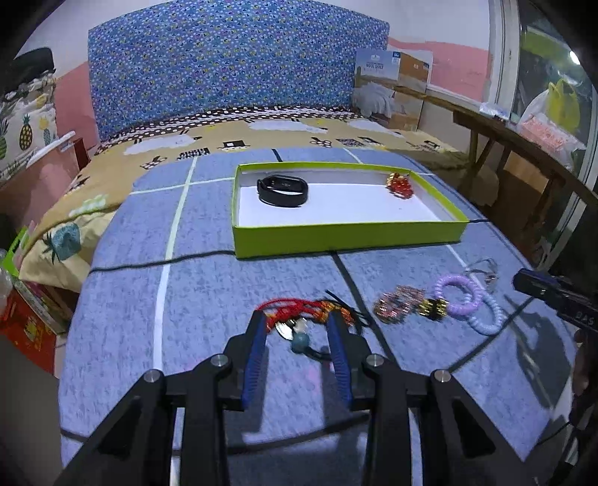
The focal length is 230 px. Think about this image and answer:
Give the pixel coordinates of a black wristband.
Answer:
(283, 190)

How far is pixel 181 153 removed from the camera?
0.61 m

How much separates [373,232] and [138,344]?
0.730 feet

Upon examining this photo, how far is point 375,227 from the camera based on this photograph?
205mm

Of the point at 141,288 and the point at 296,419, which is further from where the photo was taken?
the point at 141,288

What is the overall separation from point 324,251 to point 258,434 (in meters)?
0.17

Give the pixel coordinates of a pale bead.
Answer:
(299, 321)

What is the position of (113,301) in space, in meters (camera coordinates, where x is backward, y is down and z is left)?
(-0.151, 0.039, 0.158)

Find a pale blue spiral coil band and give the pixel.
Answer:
[487, 317]

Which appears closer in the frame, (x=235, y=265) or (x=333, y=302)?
(x=333, y=302)

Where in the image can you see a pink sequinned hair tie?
(398,307)

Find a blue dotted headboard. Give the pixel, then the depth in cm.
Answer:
(231,67), 94.5 cm

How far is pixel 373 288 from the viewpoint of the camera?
18.8 cm

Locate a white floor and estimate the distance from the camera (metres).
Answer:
(349, 202), 0.289 metres

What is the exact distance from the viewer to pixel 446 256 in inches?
8.93

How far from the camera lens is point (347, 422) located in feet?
0.35

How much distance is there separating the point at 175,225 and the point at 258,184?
114 mm

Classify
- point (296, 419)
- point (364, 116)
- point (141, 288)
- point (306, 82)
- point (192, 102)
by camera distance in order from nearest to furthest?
point (296, 419)
point (141, 288)
point (192, 102)
point (306, 82)
point (364, 116)

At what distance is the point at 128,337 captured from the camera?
13.2cm

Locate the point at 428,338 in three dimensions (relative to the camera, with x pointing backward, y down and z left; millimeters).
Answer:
(-153, 64, -105)

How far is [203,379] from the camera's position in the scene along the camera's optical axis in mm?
65

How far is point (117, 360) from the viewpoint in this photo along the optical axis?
117mm

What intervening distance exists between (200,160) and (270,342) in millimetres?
374
